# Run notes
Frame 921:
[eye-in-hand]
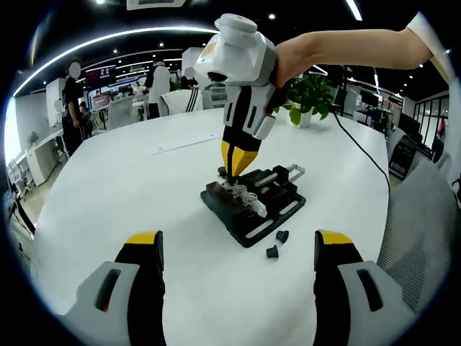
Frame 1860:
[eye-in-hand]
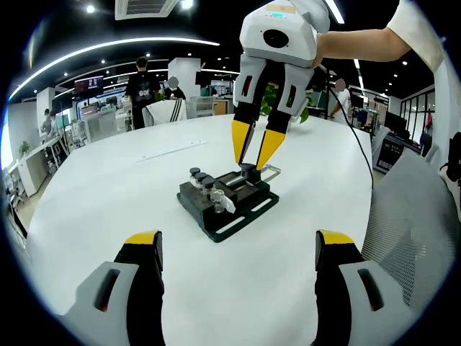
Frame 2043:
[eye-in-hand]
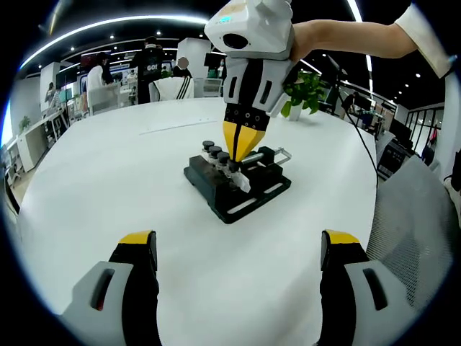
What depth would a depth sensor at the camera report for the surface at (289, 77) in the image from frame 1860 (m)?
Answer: 0.136
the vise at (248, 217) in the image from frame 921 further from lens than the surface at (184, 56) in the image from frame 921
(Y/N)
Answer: N.
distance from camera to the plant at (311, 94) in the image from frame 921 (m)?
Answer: 0.624
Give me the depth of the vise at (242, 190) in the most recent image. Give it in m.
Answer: 0.205
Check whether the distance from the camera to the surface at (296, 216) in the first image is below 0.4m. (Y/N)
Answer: Y.
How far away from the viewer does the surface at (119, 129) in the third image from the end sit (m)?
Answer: 0.772
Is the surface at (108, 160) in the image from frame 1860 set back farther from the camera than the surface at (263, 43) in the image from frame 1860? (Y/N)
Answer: Y.
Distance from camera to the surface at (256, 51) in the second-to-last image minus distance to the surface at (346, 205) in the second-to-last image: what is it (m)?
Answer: -0.134
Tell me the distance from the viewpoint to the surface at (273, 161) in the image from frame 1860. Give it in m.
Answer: 0.451
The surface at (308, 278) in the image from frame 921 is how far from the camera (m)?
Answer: 0.140
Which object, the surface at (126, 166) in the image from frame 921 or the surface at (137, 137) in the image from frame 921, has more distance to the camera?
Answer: surface at (137, 137) in the image from frame 921
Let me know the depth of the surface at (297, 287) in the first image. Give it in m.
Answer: 0.132
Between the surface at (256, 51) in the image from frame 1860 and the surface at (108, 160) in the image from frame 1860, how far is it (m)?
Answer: 0.612
